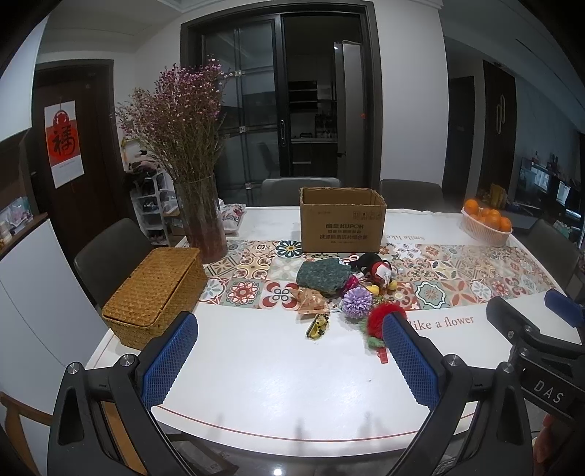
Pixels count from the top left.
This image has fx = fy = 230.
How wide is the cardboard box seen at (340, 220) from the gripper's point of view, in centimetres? 23.1cm.
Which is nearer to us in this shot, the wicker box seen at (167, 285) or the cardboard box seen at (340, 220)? The wicker box.
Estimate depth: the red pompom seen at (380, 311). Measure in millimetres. 376mm.
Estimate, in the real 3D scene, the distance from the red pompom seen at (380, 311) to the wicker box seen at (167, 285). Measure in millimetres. 420mm.
